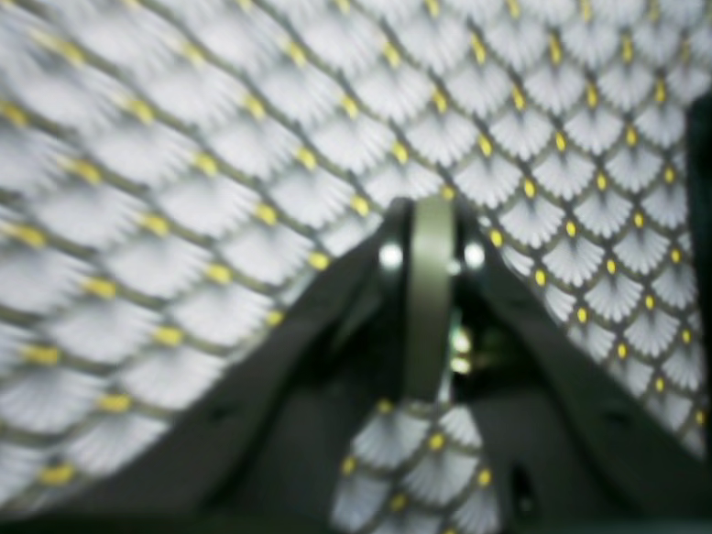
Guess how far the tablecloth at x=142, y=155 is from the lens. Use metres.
It's 0.18 metres away.

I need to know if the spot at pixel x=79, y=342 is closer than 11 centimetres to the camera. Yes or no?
No

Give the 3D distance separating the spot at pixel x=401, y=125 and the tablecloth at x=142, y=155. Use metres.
0.09 metres

